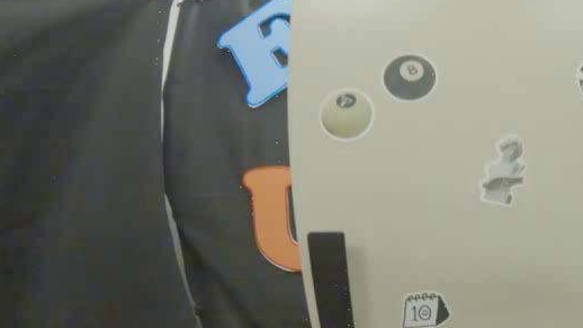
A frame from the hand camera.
(1) whats closer to the camera the spot at (x=193, y=255) or the spot at (x=559, y=289)
Format: JSON
Solution: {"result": "spot at (x=559, y=289)"}
(2) whats closer to the camera the spot at (x=576, y=258) or the spot at (x=186, y=215)
Format: JSON
Solution: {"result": "spot at (x=576, y=258)"}
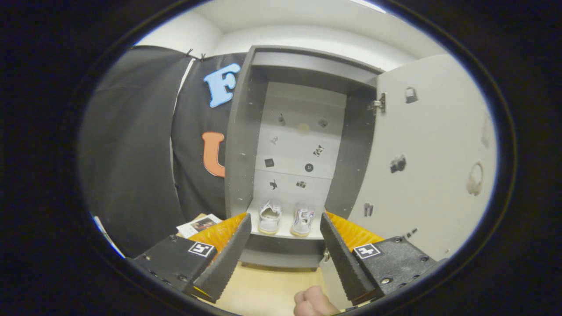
(3) whats closer to the camera the spot at (x=206, y=82) or the open shoe cabinet located at (x=239, y=144)
Format: JSON
Solution: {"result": "open shoe cabinet located at (x=239, y=144)"}
(4) whats closer to the camera the spot at (x=388, y=187) or the spot at (x=287, y=66)
Format: JSON
Solution: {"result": "spot at (x=388, y=187)"}
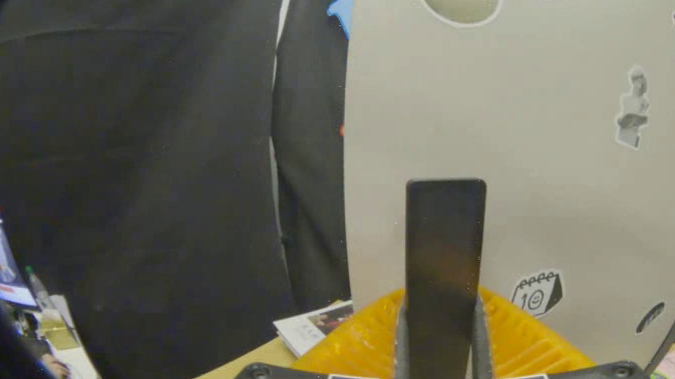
(5) whats closer to the camera the booklet located at (x=314, y=326) or the spot at (x=211, y=18)
Format: JSON
Solution: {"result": "booklet located at (x=314, y=326)"}
(6) whats closer to the camera the spot at (x=196, y=280) or the spot at (x=475, y=39)
Format: JSON
Solution: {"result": "spot at (x=475, y=39)"}
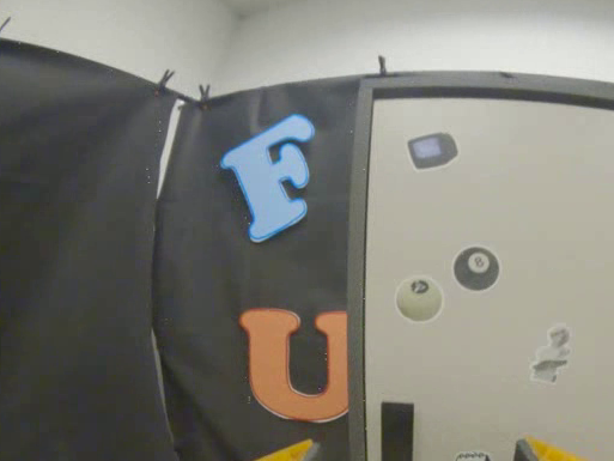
(7) whats closer to the camera the tall beige shoe cabinet located at (x=535, y=338) or the spot at (x=431, y=30)
Format: JSON
Solution: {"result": "tall beige shoe cabinet located at (x=535, y=338)"}
(8) whats closer to the camera the spot at (x=468, y=405) or the spot at (x=322, y=423)
Format: JSON
Solution: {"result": "spot at (x=468, y=405)"}
